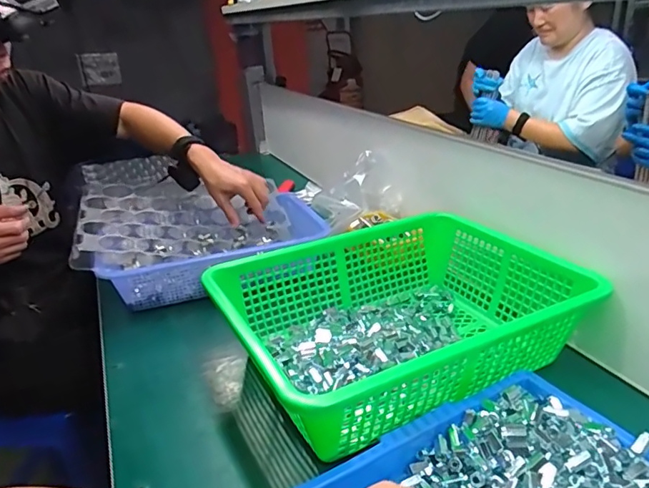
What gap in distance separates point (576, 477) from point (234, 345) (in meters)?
0.430

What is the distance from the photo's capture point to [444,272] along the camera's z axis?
2.561 ft

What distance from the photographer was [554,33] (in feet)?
4.792

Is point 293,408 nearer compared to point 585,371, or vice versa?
point 293,408

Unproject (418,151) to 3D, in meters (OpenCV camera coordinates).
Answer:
(0.161, -0.158, 0.871)

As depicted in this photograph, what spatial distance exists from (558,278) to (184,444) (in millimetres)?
469

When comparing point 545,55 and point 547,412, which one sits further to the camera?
point 545,55

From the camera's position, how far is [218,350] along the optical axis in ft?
2.204

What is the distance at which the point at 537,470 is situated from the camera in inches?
16.54

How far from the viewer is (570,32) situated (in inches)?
57.31

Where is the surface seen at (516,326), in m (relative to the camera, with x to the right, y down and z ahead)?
(0.187, 0.080, 0.491)

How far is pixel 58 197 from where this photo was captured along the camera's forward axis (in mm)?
1247

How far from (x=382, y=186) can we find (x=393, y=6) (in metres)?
0.316

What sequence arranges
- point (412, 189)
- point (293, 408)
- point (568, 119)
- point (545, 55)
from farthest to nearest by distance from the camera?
point (545, 55), point (568, 119), point (412, 189), point (293, 408)

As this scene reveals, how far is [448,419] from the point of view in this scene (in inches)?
18.81

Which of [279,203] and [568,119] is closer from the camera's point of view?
[279,203]

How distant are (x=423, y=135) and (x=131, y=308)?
0.538 metres

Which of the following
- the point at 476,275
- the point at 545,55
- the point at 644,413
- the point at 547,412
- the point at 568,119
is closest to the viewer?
the point at 547,412

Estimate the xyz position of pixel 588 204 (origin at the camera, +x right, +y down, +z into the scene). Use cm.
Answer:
(31.7, -4.7, 60.9)

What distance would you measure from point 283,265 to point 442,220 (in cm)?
26.3

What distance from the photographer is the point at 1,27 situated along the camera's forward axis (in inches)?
27.12

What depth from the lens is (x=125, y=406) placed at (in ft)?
1.858

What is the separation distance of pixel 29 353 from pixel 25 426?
0.183 m
